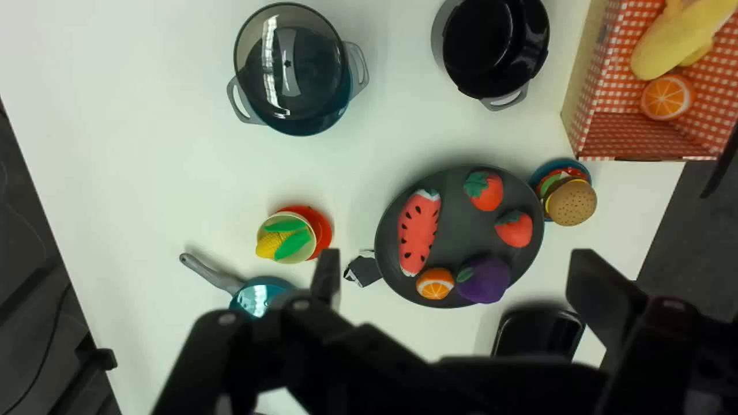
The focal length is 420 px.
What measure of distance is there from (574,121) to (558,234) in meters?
0.225

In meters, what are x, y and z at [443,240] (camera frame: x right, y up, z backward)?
(0.109, -0.047, -0.635)

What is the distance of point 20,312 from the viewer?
1.409 meters

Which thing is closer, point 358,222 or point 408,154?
point 408,154

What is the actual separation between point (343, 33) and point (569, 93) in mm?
294

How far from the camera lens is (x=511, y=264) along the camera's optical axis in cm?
65.5

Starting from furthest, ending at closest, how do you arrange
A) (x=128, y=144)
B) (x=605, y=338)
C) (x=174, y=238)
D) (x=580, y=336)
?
(x=580, y=336) → (x=174, y=238) → (x=128, y=144) → (x=605, y=338)

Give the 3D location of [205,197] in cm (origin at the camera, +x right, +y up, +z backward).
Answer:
(-22.9, 1.7, -58.4)

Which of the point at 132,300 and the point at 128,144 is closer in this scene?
the point at 128,144

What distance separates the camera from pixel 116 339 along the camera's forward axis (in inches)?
27.56

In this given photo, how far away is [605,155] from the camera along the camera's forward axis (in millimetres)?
495

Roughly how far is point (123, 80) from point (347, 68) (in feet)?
0.906

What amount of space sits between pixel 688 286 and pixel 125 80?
7.596 ft

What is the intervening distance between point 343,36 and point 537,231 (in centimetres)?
38.5

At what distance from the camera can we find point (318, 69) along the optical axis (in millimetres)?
424

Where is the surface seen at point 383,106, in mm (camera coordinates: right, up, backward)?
(16, 133, -543)

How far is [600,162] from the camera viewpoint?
2.011 ft

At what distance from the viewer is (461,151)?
22.99 inches

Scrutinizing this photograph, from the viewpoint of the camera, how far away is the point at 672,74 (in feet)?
1.719

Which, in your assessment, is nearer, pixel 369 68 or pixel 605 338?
pixel 605 338

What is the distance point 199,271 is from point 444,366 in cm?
59.5

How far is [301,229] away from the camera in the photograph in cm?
57.3

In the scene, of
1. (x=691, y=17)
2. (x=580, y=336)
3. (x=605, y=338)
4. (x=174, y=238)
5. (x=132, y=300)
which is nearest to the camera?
(x=605, y=338)
